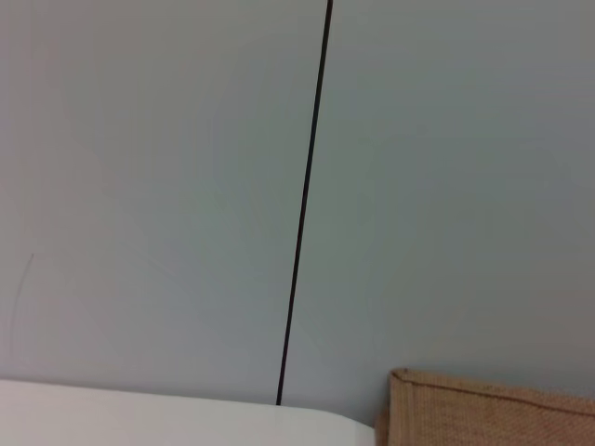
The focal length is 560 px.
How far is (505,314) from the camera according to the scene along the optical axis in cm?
36.9

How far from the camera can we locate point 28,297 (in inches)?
15.06

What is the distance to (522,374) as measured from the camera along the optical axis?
14.92 inches

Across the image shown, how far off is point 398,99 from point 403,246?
91 millimetres

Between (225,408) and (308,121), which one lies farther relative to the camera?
(225,408)

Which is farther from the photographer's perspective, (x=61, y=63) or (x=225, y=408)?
(x=225, y=408)

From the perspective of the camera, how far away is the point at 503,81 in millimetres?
345

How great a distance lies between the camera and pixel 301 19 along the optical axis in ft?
1.09

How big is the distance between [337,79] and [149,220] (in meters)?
0.15

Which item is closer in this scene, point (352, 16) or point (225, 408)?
point (352, 16)

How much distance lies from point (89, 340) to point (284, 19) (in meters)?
0.25

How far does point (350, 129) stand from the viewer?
0.34 meters

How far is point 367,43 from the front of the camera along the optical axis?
1.100 ft

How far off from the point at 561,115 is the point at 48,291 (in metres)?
0.35

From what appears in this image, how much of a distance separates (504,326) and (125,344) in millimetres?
254

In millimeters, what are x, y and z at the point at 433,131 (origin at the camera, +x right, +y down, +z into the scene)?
(87, -57, 346)

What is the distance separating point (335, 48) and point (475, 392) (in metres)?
0.24

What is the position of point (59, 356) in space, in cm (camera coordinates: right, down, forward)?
(-15.9, 9.1, 39.4)

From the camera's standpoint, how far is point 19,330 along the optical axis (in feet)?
1.27

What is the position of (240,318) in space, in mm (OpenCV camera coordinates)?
(-34, 63, 383)

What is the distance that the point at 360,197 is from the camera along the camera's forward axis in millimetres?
352
